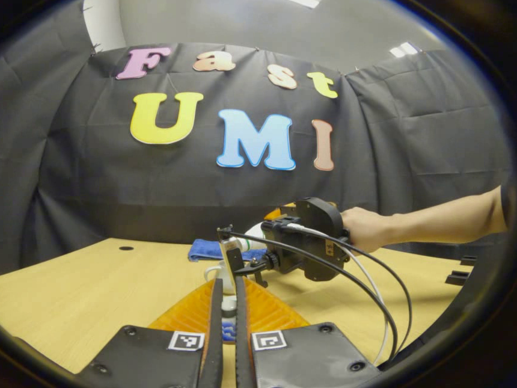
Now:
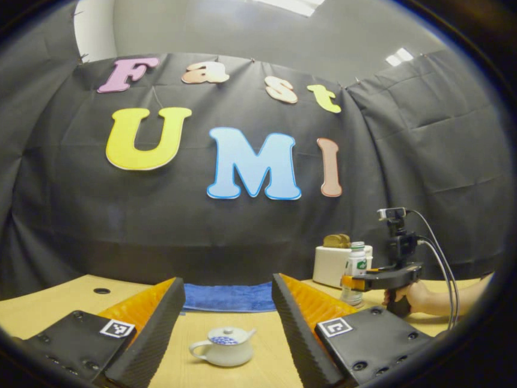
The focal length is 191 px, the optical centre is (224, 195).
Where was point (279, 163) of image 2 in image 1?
[277, 140]
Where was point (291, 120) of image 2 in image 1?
[289, 103]
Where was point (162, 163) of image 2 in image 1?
[180, 138]
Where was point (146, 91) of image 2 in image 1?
[162, 78]
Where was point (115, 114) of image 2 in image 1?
[135, 98]
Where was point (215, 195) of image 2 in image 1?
[223, 164]
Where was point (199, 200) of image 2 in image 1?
[210, 168]
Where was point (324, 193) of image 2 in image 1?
[316, 166]
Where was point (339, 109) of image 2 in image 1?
[336, 95]
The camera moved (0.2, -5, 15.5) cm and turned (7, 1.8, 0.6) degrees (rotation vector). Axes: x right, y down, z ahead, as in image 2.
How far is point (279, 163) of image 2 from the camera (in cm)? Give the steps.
Same point in image 1: (277, 140)
Lens distortion: too large to triangulate
Depth by eye: about 77.0 cm
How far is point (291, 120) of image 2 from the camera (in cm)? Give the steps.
Same point in image 1: (289, 103)
Lens distortion: too large to triangulate
Depth by eye: about 86.5 cm
